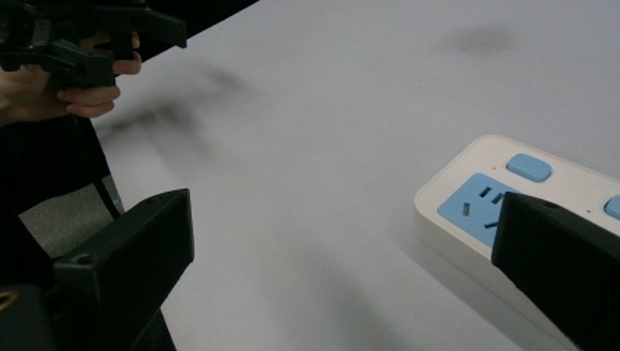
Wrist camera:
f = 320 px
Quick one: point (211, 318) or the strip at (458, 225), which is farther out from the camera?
Point (211, 318) lies farther out.

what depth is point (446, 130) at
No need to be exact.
It's about 0.23 m away.

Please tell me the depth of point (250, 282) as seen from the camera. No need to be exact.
It's about 0.20 m away.

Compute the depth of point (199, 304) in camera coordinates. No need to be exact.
0.20 m from the camera.

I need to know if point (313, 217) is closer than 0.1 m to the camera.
no

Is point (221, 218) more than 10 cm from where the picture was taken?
yes

